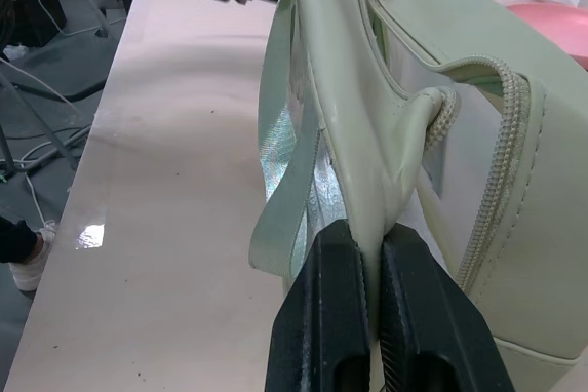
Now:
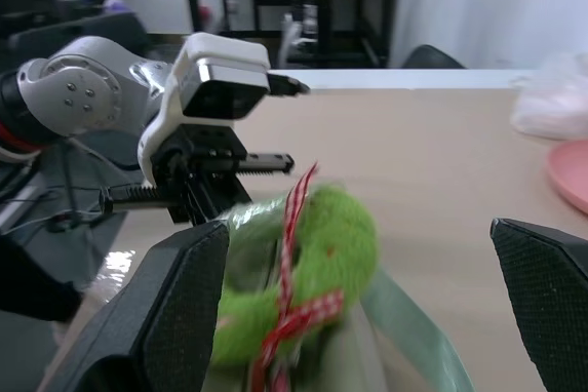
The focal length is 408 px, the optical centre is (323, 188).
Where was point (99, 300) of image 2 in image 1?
[103, 141]
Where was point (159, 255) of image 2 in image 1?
on the gripper
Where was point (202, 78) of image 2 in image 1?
out of view
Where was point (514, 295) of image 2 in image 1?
on the gripper
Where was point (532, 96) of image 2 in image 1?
out of view
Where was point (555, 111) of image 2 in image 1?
out of view
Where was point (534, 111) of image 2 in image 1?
out of view
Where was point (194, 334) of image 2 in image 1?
on the gripper
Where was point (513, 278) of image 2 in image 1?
on the gripper
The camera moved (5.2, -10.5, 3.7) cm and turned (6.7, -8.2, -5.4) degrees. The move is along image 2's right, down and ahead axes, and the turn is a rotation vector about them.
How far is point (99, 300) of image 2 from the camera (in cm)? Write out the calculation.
In image 1: (103, 141)
Lens distortion: small
Without the rotation = (103, 141) rotated by (-6.7, 8.2, 5.4) degrees = (178, 174)
Shift in y = 174 - 300 = -126 px
Pixels from centre = 174 - 188 = -14 px
Depth = (focal length * move down - pixels from centre * move ahead) / shift = (408 * (-10.5) - (-14) * 3.7) / (-126) = (-4284 - (-51.8)) / (-126) = -4232.2 / (-126) = 33.6 cm
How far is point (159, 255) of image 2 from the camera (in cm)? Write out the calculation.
In image 1: it moves with the camera, so can't triangulate
Estimated depth ≈ 7.8 cm
